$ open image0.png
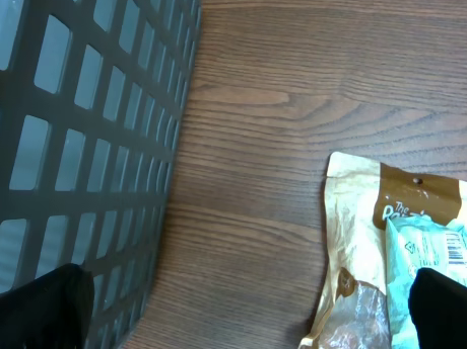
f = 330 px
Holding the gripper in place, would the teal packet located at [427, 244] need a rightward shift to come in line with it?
No.

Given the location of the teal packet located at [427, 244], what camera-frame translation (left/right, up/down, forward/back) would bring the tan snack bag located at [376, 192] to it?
29 mm to the right, then 37 mm down, then 27 mm back.

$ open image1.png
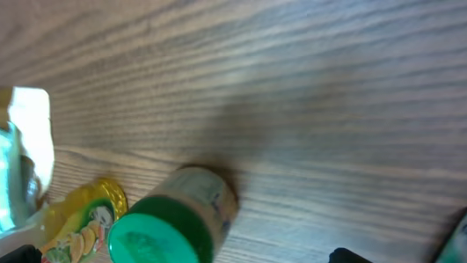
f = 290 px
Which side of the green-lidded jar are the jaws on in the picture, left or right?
Right.

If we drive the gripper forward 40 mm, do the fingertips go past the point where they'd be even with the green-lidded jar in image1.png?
No.

